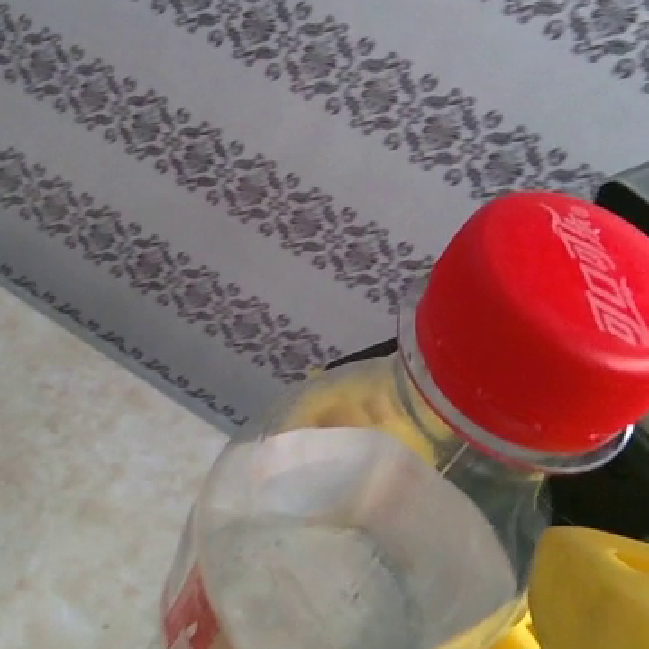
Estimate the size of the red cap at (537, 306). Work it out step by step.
Real size ~ 2.9 cm
Edges: (459, 228), (644, 413)
Size in the image = sqrt((644 - 459)**2 + (413 - 228)**2) = 262 px
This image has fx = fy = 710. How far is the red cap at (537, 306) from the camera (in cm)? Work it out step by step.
Depth = focal length * real size / size in the image = 710 * 2.9 / 262 = 7.9 cm
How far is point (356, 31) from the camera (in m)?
0.58
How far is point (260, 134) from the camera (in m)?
0.64
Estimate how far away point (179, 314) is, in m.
0.75
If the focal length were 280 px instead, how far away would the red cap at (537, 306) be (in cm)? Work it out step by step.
Depth = focal length * real size / size in the image = 280 * 2.9 / 262 = 3.1 cm
